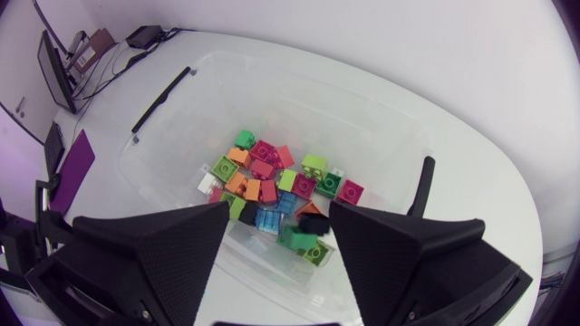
Depth to point (x=244, y=267), please. [centimetres] Leave out the unit.
12.3
How far from the camera would you say point (x=383, y=106) is? [centimetres] Leave out the unit.
16.8
Estimate depth: point (x=430, y=169). [centimetres] Leave out the unit.
13.1
closest to cam between point (x=112, y=96) and point (x=325, y=30)?
point (x=325, y=30)
Point (x=258, y=43) vs point (x=385, y=136), which is nearer the lens?
point (x=385, y=136)
Measure point (x=383, y=106) to point (x=325, y=30), straight line. [centimetres] Leave out the unit.
34.4
Distance, point (x=430, y=169) to point (x=385, y=136)? [centimetres] Leave out the unit.
6.9
